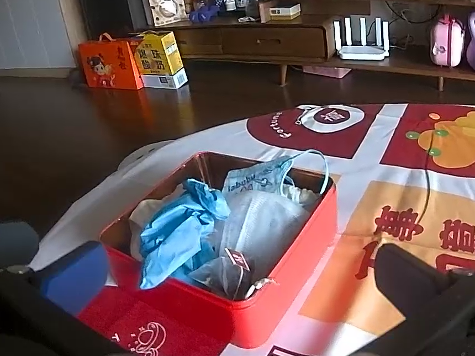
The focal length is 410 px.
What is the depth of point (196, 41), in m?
2.19
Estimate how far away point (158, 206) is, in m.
0.42
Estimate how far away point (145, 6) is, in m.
2.29
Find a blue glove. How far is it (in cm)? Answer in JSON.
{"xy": [170, 240], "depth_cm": 33.7}
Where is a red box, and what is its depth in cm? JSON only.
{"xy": [247, 323], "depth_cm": 29.8}
